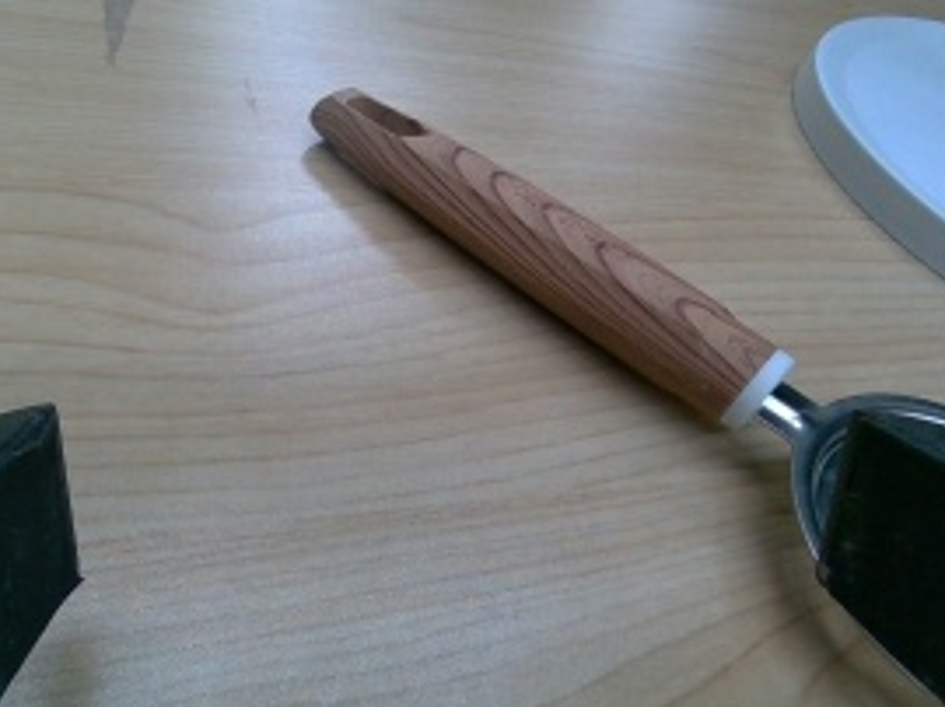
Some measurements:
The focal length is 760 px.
Planning a pinch grasp on the wooden handle: how wide is it, in cm?
Answer:
1.9
Quick question, how long is the wooden handle, in cm?
Answer:
11.9
